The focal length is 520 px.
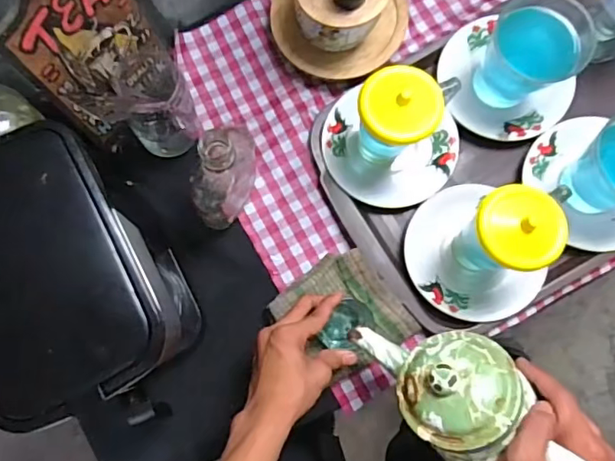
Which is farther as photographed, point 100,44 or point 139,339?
point 100,44

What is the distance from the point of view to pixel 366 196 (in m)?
0.601

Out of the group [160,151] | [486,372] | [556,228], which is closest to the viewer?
[486,372]

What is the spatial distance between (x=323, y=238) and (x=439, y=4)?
31.5cm

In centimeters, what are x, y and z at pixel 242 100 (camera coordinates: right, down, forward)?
(-8.2, -15.7, 62.9)

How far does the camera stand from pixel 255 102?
0.629 meters

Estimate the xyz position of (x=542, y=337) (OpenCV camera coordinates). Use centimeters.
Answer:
(53.0, 24.7, 128.8)

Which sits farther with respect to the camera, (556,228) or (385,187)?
(385,187)

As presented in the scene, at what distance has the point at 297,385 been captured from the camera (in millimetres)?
470

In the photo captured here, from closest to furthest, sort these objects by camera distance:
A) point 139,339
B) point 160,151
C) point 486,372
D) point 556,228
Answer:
1. point 139,339
2. point 486,372
3. point 556,228
4. point 160,151

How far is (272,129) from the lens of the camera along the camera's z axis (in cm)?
61.7

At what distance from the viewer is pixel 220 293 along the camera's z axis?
586mm

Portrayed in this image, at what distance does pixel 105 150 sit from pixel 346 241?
30.0cm

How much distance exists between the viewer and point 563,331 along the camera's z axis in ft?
4.177

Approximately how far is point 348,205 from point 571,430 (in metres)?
0.291

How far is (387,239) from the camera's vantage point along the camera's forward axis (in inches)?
24.17

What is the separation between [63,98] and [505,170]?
1.603 ft

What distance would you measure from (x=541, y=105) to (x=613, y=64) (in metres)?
0.107

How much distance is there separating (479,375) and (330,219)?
0.245m

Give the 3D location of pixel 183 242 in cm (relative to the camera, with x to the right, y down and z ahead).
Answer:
(-13.9, 1.4, 56.5)

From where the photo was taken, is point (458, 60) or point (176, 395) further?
point (458, 60)

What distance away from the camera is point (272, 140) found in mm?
616

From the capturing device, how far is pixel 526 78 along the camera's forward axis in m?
0.589
